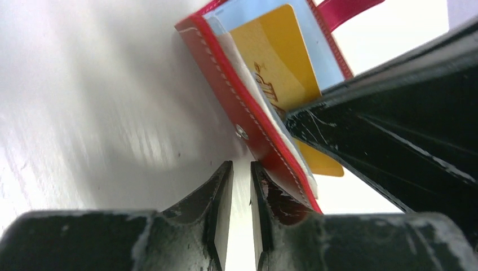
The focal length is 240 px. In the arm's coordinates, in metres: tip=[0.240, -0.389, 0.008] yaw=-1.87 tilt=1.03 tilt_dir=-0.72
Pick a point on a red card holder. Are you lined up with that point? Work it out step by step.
Red card holder: at (257, 134)
Spot straight below the gripper: (239, 166)
Error right in the image ≈ -0.016 m (as if seen from straight overhead; perspective puts the point's pixel right of the landing spot)
Error up in the image ≈ 0.018 m
Image right, in the arm's axes = (cos(yaw), sin(yaw)) = (cos(-1.87), sin(-1.87)) = (-0.295, -0.956)
Image up, in the arm's axes = (-sin(yaw), cos(yaw)) = (0.956, -0.295)
Move = error right × image right + error up × image up = -0.016 × (-0.295, -0.956) + 0.018 × (0.956, -0.295) = (0.022, 0.010) m
Target = tip + move = (0.240, -0.389) + (0.022, 0.010) = (0.262, -0.379) m
Length of the move = √(0.022² + 0.010²) = 0.024 m
Lined up (within 0.02 m)? 0.024 ≥ 0.02, so no
